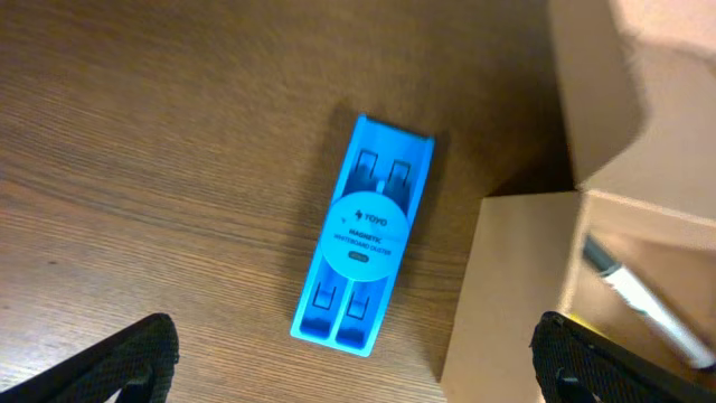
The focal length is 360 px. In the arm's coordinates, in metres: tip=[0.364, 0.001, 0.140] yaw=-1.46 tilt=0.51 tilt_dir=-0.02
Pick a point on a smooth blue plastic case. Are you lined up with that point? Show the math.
Smooth blue plastic case: pixel (344, 300)
Going straight down, the gripper lands at: (341, 268)
Gap right in the picture ≈ 0.002 m
Gap up in the picture ≈ -0.022 m
Picture right, in the arm's axes = (cos(yaw), sin(yaw)) = (cos(-1.46), sin(-1.46)) = (0.111, -0.994)
Picture up, in the arm's axes = (-sin(yaw), cos(yaw)) = (0.994, 0.111)
Move = gap right × picture right + gap up × picture up = 0.002 × (0.111, -0.994) + (-0.022) × (0.994, 0.111) = (-0.022, -0.004) m
New position = tip + move = (0.364, 0.001) + (-0.022, -0.004) = (0.342, -0.003) m
Length of the move = √((-0.022)² + (-0.004)²) = 0.022 m
Lined up (within 0.02 m)? 0.022 ≥ 0.02, so no
